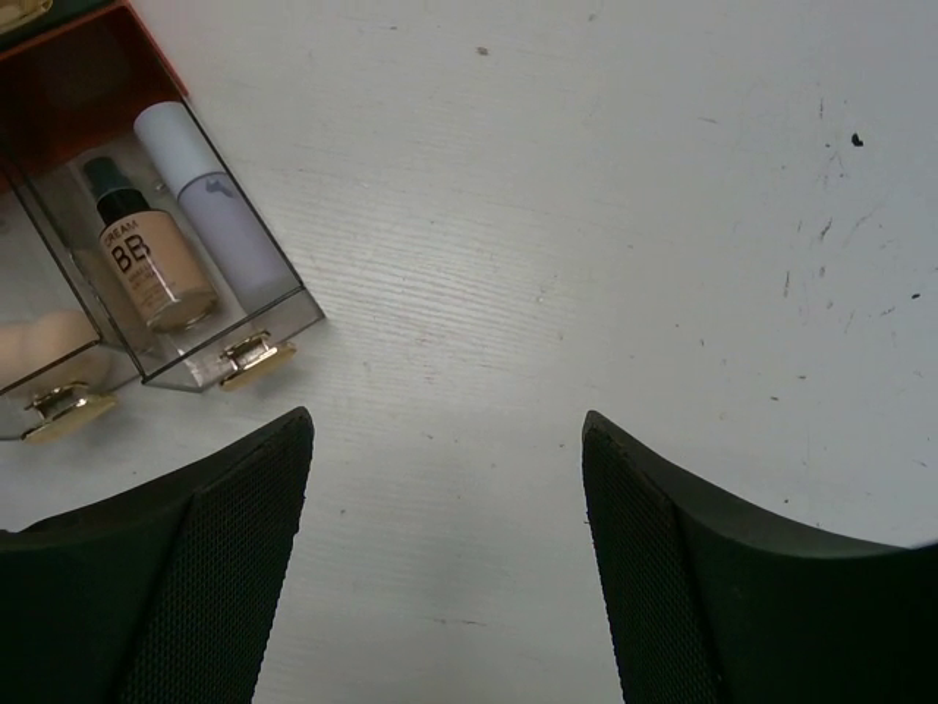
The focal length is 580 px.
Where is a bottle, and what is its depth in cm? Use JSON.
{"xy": [151, 257], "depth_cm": 27.1}
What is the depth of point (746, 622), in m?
0.06
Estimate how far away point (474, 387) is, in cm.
31.4
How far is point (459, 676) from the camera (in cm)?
29.0
